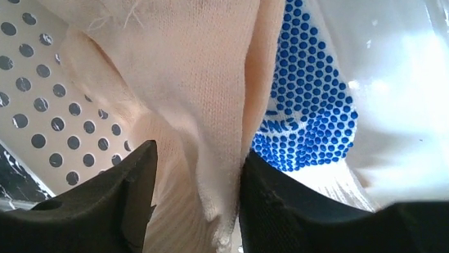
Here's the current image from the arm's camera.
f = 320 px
From the viewpoint of this photo, the cream glove at (x=183, y=44) is 12 cm away.
Measured left/right from the fingertips, the blue-dotted glove at (x=306, y=101) sits 5 cm right.
Counting only the direction the gripper points, the basket at (x=3, y=69) is ahead of the jaw tips by 5 cm.
With the gripper as reference, the basket at (x=3, y=69) sits to the left.
